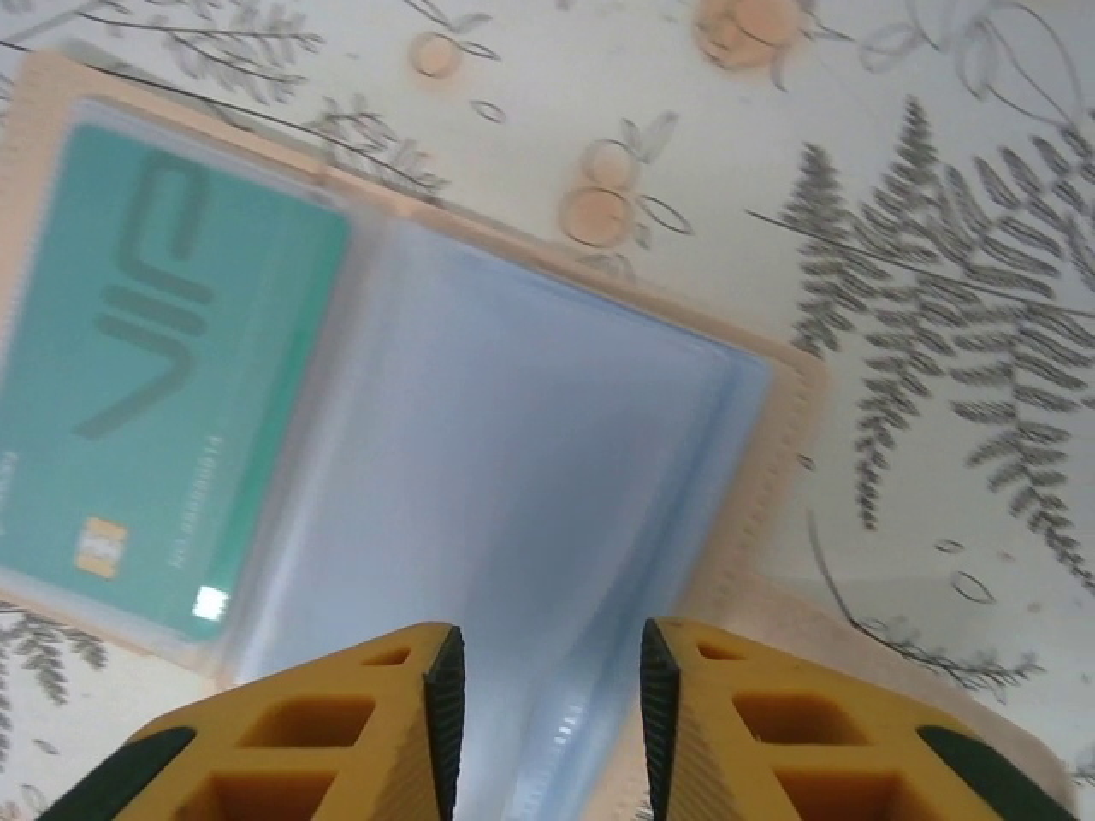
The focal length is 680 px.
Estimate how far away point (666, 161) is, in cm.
12.5
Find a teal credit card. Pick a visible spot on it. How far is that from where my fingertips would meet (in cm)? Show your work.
Where the fingertips would meet: at (553, 654), depth: about 9.4 cm
Teal credit card: at (163, 368), depth: about 12.9 cm
Ahead = object depth - fingertip depth = 12.9 - 9.4 = 3.5 cm
Right of the fingertips: about -7.5 cm
Down from the fingertips: about -4.2 cm
Distance = sqrt(ahead^2 + right^2 + down^2) = sqrt(3.5^2 + (-7.5)^2 + (-4.2)^2) = 9.3 cm
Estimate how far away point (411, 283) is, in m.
0.128
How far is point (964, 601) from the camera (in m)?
0.126
